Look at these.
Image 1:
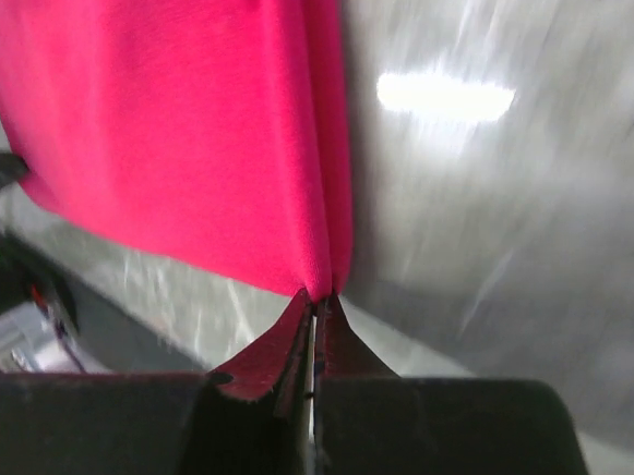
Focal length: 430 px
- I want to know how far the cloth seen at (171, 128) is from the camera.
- 0.159 metres.
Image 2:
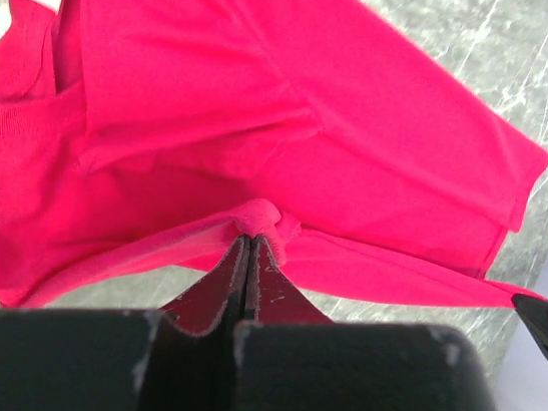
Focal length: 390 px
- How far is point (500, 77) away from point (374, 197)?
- 0.218 metres.
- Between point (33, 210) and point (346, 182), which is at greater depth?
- Point (346, 182).
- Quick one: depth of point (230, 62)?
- 0.273 metres.
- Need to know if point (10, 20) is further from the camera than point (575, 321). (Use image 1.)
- Yes.
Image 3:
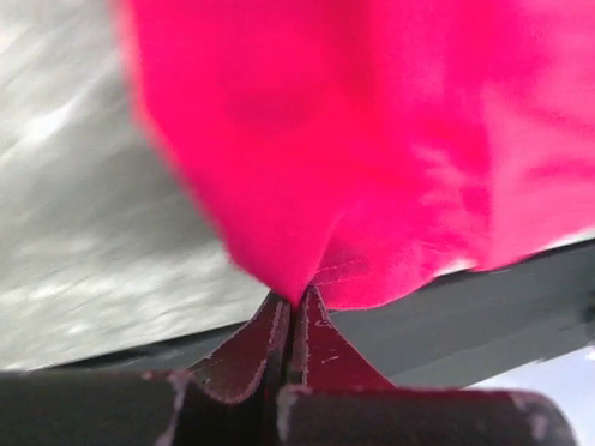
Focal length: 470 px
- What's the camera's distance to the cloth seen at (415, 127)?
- 0.158 metres.
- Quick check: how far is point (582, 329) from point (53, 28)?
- 0.405 metres.
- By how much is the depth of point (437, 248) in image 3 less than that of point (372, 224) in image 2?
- 0.222 metres.
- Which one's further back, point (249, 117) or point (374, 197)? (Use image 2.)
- Point (374, 197).
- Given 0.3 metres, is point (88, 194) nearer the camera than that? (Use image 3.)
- Yes.
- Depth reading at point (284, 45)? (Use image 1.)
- 0.107 metres.
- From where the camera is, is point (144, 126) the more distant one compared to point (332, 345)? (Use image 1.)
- Yes.
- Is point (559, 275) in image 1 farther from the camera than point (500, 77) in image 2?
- No.
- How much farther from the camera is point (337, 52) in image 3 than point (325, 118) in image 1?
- 0.023 metres.
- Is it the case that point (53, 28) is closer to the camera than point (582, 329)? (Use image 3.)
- Yes.
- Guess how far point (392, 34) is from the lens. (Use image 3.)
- 0.138 metres.
